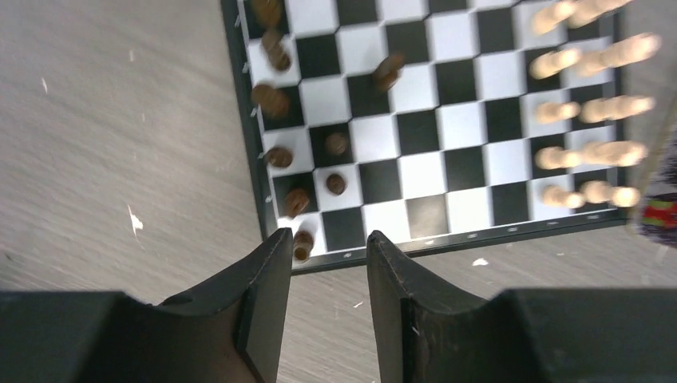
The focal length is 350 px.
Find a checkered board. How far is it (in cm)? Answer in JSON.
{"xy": [445, 179], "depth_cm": 25.6}
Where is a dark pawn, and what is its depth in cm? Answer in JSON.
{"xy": [386, 73], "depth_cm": 21.8}
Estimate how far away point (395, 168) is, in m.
0.255
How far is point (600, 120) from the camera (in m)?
0.246
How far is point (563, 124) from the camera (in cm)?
25.3
